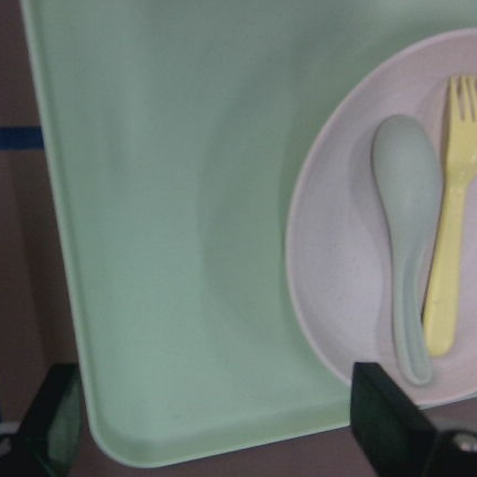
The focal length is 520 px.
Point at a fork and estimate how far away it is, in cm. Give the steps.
Pixel: (456, 215)
Endpoints: (443, 354), (474, 75)
Span in the image = √((474 − 443)² + (354 − 75)²) = 281 px
Real span ≈ 15.5 cm
Distance = focal length × real span ÷ span in the image = 520 × 15.5 ÷ 281 = 28.7 cm
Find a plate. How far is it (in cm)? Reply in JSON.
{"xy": [333, 281], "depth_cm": 27.9}
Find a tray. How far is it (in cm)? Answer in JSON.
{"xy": [169, 215], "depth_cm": 25.1}
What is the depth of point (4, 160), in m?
0.226
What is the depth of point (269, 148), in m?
0.254
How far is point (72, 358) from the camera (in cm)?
25.9
